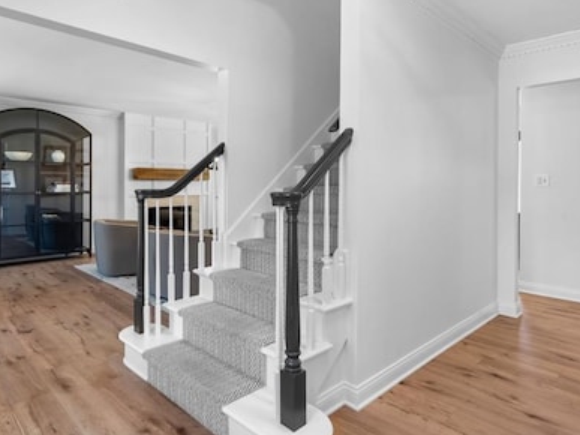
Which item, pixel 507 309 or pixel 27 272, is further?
pixel 27 272

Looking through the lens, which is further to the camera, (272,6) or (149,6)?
(272,6)

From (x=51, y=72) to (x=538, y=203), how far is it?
17.7ft

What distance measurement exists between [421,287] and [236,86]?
1.81m

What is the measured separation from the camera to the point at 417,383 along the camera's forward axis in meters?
2.56

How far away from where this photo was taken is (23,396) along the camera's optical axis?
220 cm

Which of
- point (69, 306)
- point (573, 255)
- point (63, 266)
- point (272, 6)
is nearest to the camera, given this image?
point (272, 6)

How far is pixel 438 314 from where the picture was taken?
294 centimetres

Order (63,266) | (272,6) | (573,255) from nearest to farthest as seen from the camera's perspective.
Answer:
(272,6)
(573,255)
(63,266)

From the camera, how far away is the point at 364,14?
2.12 metres

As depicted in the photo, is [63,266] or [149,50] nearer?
[149,50]

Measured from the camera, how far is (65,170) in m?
5.71

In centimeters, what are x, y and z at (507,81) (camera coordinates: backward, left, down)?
(-374, -189, -121)

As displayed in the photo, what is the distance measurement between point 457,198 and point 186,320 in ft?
6.77

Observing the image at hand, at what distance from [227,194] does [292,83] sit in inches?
45.0

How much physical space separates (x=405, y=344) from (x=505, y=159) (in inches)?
81.5

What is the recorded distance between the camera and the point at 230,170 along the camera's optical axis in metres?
2.82

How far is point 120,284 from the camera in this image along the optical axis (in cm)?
449

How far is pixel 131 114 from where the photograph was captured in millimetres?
6547

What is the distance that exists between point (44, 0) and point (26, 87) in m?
3.80

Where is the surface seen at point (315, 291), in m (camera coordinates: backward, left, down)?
(-2.45, -0.13, 0.42)

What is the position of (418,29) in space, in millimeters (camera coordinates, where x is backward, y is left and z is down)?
(-2572, -794, -1187)

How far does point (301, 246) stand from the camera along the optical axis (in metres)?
2.82
